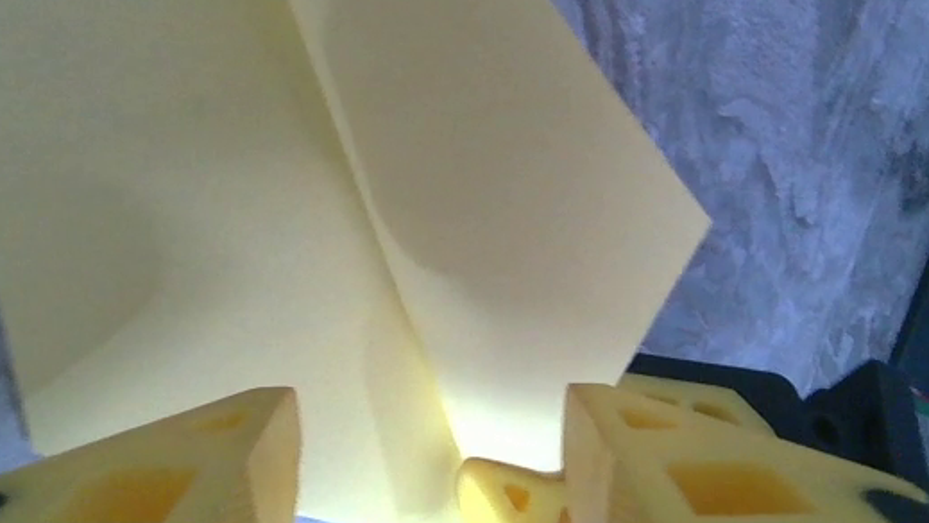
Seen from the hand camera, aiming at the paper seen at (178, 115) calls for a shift up.
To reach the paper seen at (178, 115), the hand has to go left.
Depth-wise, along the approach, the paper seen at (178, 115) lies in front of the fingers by 22 millimeters.
